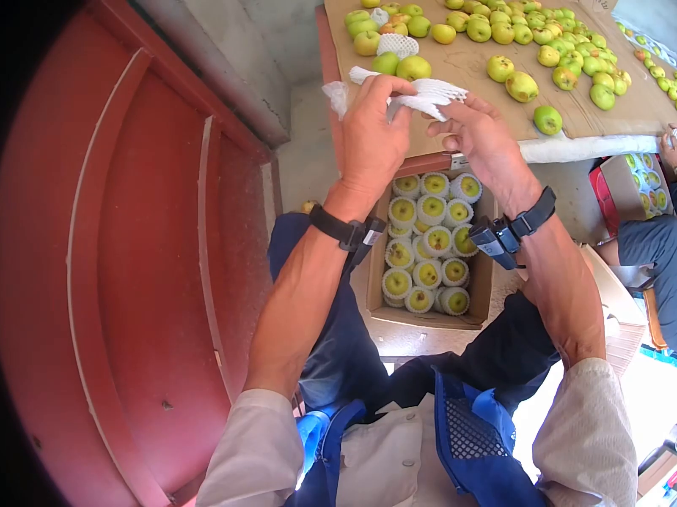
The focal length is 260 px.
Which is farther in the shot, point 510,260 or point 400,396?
point 400,396

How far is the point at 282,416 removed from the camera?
0.239m

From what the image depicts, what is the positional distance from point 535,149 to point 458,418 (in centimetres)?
45.7

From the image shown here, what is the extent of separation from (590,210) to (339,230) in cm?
100.0

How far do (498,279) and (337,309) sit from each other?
1.923ft

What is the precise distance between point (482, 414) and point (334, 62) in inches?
28.84

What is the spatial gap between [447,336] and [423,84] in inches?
27.79

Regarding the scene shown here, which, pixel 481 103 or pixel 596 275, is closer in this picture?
pixel 481 103

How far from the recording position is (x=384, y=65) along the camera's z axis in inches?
16.03

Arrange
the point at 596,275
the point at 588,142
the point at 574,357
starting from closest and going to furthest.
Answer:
the point at 574,357 → the point at 588,142 → the point at 596,275

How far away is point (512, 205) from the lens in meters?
0.239

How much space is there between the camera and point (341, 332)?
37.1cm

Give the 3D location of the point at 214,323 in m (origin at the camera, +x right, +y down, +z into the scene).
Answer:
(-0.259, 0.136, 0.473)

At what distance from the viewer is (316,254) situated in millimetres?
287

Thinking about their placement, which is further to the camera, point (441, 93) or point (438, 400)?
point (438, 400)

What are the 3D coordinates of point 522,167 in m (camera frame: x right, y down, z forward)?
(0.191, -0.095, 0.215)

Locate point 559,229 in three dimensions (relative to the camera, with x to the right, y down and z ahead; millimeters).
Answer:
(246, -31, 214)

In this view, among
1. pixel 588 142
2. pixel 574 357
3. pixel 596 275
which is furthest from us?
pixel 596 275

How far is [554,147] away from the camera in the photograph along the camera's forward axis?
1.078 ft

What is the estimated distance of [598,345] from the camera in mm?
180

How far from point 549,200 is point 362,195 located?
213 mm

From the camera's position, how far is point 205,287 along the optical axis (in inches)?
19.29

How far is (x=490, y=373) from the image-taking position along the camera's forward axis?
33.9 centimetres
